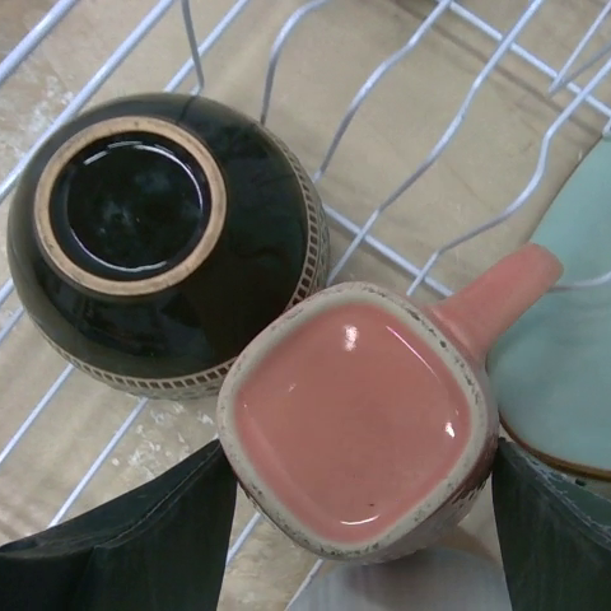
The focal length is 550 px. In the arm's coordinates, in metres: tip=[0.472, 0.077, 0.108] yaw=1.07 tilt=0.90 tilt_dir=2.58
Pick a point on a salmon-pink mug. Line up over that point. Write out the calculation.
Salmon-pink mug: pixel (359, 420)
Going straight down, the gripper lands at: (366, 448)
Error right in the image ≈ -0.003 m
Error up in the image ≈ 0.008 m
Image right, in the arm's axes = (cos(yaw), sin(yaw)) = (cos(1.07), sin(1.07)) = (0.480, 0.877)
Image up, in the arm's axes = (-sin(yaw), cos(yaw)) = (-0.877, 0.480)
Move = error right · image right + error up · image up = -0.003 · (0.480, 0.877) + 0.008 · (-0.877, 0.480) = (-0.008, 0.001) m
Target = tip + move = (0.472, 0.077) + (-0.008, 0.001) = (0.464, 0.078) m
Distance to move = √((-0.008)² + 0.001²) = 0.008 m
Lined up before moving (within 0.02 m)? 0.008 < 0.02, so yes
